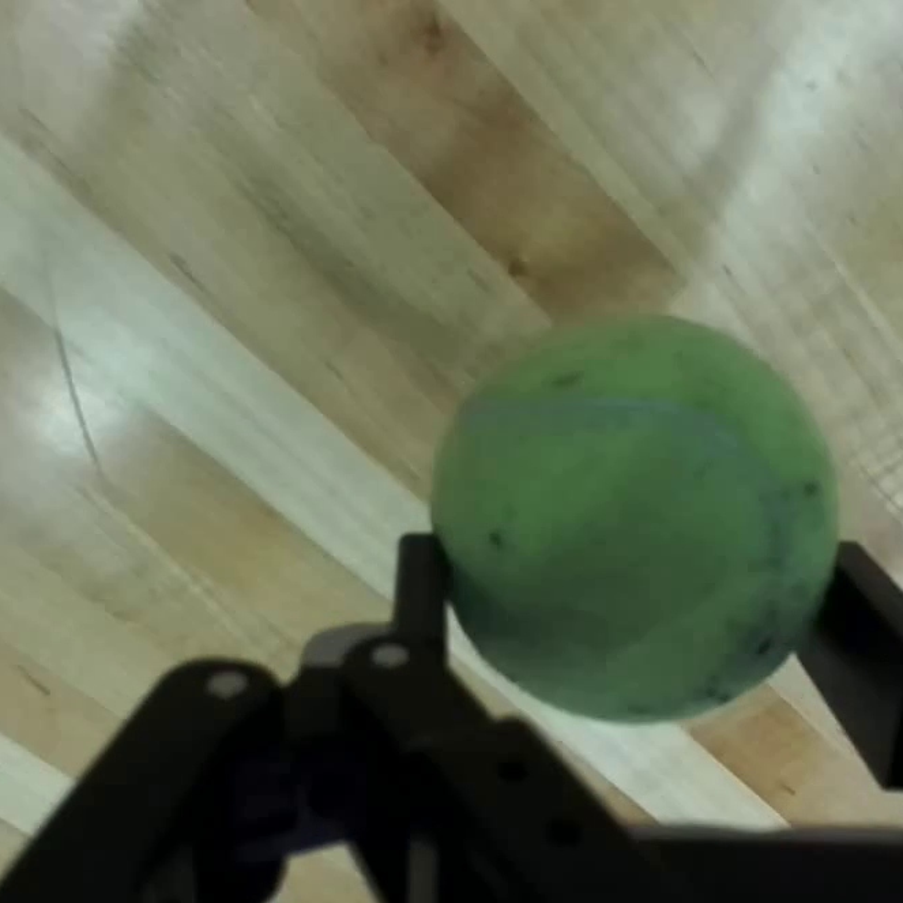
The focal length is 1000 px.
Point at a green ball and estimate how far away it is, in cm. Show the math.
Location: (638, 505)
Opposite edges: (587, 323), (691, 717)
Size in the image = √((691 - 587)² + (717 - 323)²) = 407 px
Physical size ≈ 6.3 cm
Depth = focal length · physical size / size in the image = 1000 · 6.3 / 407 = 15.5 cm
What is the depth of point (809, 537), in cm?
14.3
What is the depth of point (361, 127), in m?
0.203
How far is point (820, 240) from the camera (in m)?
0.216
